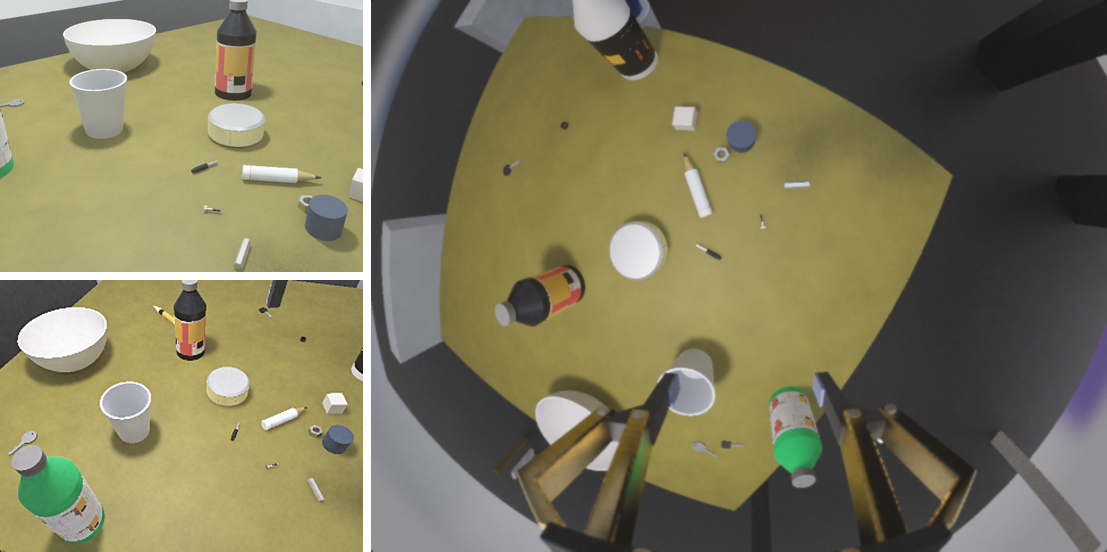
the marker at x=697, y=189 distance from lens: 38.1 centimetres
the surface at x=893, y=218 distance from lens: 39.7 centimetres
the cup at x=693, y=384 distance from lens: 44.3 centimetres
